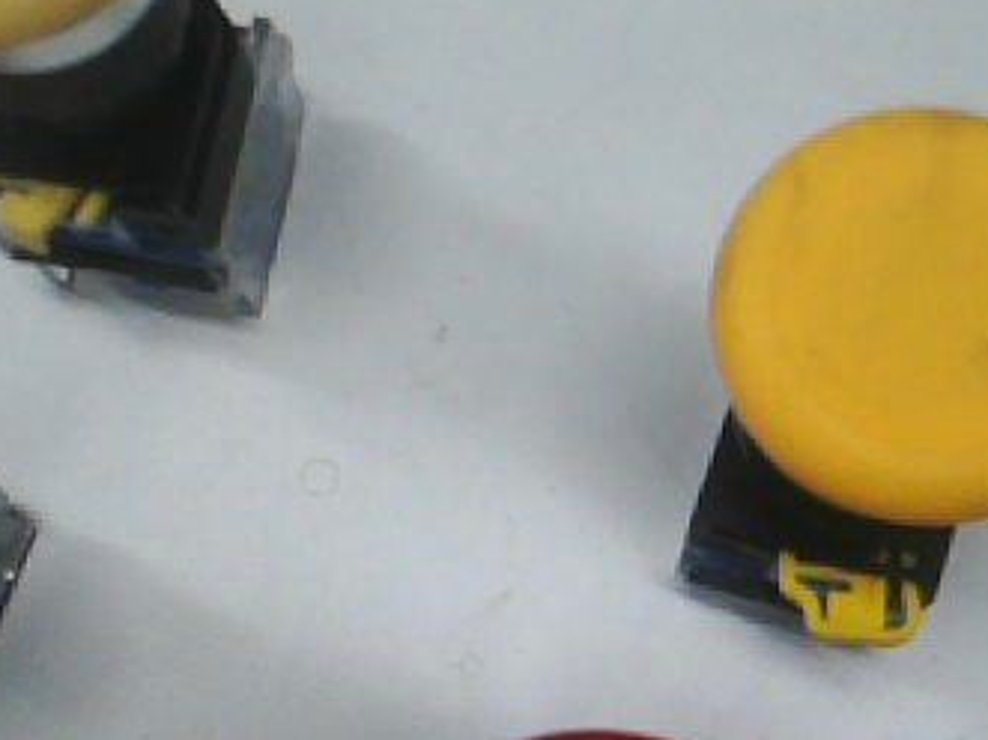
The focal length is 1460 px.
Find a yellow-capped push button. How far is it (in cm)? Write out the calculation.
Pixel: (926, 302)
Edges: (929, 108), (929, 523)
Apparent size = 523 - 108 = 415 px
True size ~ 3.8 cm
Depth = focal length * true size / apparent size = 1460 * 3.8 / 415 = 13.4 cm
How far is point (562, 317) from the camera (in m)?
0.204
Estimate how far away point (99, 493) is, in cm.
19.6
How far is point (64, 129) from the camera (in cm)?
16.2
